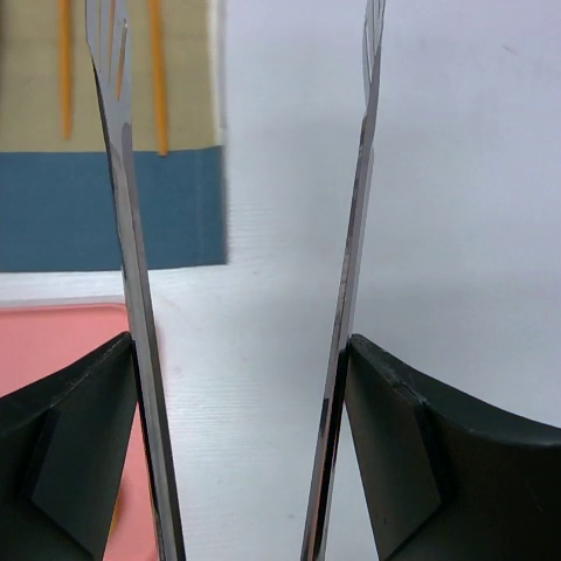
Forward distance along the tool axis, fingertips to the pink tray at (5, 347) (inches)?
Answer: 4.4 inches.
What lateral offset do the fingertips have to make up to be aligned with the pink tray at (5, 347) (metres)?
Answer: 0.185 metres left.
